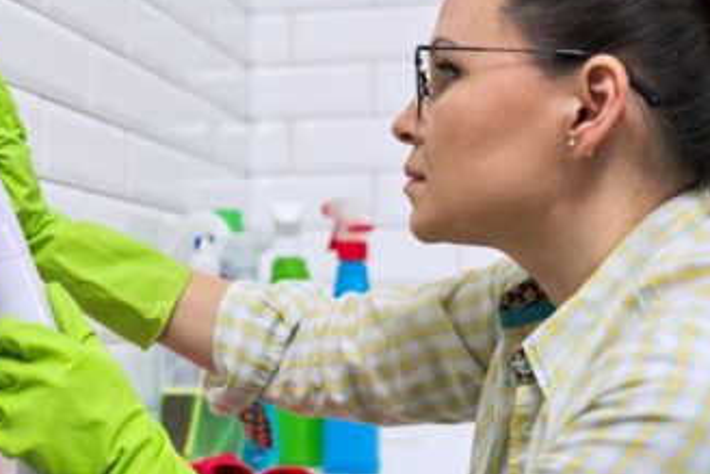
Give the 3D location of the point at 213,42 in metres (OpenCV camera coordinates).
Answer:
(-0.19, -0.27, 1.88)

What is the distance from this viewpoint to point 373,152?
2034 mm

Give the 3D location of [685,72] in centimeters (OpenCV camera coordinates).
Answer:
(25, -12, 108)

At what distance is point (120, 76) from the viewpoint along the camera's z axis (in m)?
1.51

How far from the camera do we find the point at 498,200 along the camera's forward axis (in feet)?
3.57

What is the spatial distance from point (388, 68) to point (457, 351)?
83 cm

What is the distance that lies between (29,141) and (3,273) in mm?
316

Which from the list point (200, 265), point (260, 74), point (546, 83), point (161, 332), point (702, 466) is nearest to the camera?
point (702, 466)

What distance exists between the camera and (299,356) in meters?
1.30

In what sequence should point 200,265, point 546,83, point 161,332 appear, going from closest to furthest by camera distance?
1. point 546,83
2. point 161,332
3. point 200,265

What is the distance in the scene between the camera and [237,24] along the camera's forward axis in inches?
79.2

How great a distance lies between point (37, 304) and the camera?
959 mm

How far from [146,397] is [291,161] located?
1.99 feet

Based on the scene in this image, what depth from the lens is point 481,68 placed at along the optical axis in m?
1.09

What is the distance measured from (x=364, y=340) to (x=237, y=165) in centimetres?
75

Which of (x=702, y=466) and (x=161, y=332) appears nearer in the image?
(x=702, y=466)

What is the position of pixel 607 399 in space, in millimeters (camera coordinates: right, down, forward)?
(158, 102, 885)

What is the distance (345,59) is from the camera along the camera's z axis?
206 centimetres

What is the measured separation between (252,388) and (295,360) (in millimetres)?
49

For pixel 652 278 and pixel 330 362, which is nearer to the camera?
pixel 652 278

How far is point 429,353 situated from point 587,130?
322 millimetres

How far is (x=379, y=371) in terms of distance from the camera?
130cm
